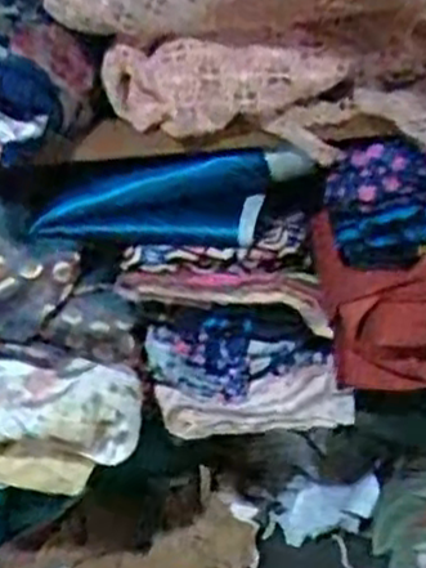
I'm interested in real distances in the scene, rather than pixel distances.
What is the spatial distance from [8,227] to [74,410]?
0.162m

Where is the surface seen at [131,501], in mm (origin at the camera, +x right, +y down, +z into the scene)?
(-91, 246, 1032)

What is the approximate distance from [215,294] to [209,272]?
2.0 cm

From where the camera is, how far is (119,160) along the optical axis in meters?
0.763

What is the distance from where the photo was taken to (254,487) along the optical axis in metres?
1.044

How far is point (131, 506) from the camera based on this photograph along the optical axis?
3.376 feet

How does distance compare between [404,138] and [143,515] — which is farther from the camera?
[143,515]

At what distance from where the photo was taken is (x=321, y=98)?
0.738 m

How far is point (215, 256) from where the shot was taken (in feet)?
2.575

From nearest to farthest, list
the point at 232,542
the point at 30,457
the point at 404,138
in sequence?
the point at 404,138 < the point at 30,457 < the point at 232,542

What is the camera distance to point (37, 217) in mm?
787

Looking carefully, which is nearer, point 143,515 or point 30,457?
point 30,457

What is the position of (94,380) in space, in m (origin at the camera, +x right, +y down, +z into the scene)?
(-0.101, 0.084, 0.797)

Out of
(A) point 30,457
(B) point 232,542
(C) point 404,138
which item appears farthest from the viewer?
(B) point 232,542

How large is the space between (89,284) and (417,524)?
436mm

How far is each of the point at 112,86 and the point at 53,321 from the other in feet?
0.653

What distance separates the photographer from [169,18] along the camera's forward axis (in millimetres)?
723

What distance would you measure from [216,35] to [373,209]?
0.188 metres

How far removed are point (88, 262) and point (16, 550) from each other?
15.61 inches

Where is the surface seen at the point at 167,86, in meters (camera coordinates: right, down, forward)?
(-0.033, -0.149, 0.713)

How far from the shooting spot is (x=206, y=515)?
100.1 cm

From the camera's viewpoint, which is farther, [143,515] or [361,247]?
[143,515]

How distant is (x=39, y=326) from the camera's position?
0.779 meters
